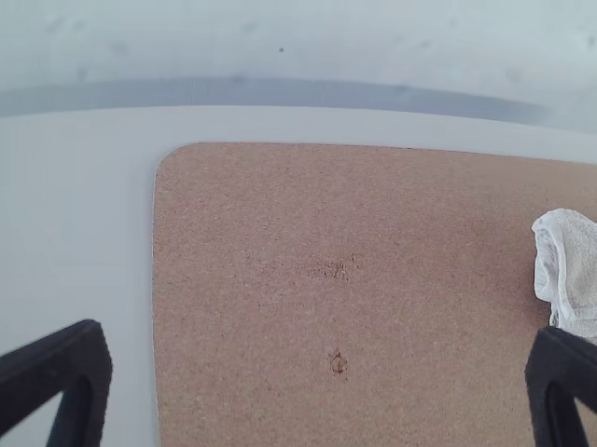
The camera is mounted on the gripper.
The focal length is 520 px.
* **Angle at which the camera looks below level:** 56°
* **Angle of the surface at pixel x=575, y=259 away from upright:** 74°
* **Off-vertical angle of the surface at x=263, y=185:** 90°
